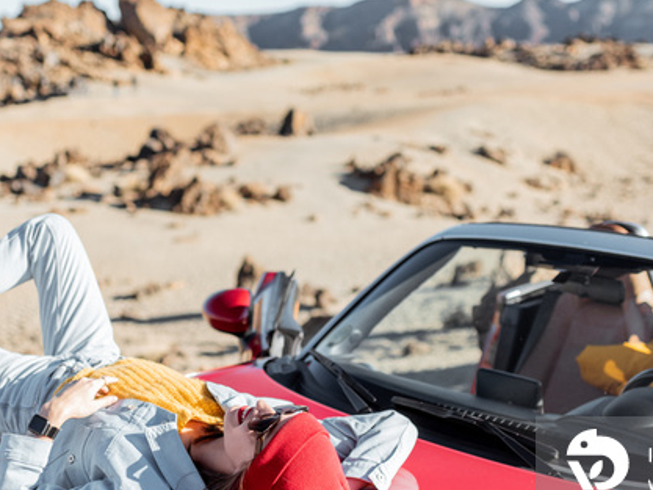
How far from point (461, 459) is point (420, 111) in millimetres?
22477

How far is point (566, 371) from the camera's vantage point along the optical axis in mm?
2931

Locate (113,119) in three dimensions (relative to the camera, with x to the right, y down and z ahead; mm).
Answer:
(-7145, -4204, 24718)

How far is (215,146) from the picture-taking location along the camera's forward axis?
15987mm

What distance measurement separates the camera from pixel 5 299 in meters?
7.34

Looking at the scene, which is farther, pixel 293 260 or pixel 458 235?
pixel 293 260

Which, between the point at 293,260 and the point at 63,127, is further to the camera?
the point at 63,127

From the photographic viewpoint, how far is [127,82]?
32.8 meters

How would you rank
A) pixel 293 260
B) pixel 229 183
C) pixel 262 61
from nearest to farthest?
pixel 293 260 → pixel 229 183 → pixel 262 61

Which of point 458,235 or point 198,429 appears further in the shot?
point 458,235

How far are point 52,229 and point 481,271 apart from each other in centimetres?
570

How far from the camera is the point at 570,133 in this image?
21.1 metres

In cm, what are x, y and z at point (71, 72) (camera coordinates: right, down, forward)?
(-1092, -737, 3141)

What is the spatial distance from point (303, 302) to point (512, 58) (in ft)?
147

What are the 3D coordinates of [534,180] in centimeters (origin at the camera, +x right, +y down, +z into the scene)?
(436, -135, 1594)

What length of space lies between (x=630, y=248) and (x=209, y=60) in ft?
143

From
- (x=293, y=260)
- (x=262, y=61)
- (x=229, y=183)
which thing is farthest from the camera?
(x=262, y=61)

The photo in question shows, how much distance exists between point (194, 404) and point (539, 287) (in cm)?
174

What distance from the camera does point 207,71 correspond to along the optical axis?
41512 millimetres

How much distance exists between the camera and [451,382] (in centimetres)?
418

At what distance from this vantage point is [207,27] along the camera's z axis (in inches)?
1827

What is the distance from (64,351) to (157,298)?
205 inches

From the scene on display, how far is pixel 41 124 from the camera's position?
23.2m
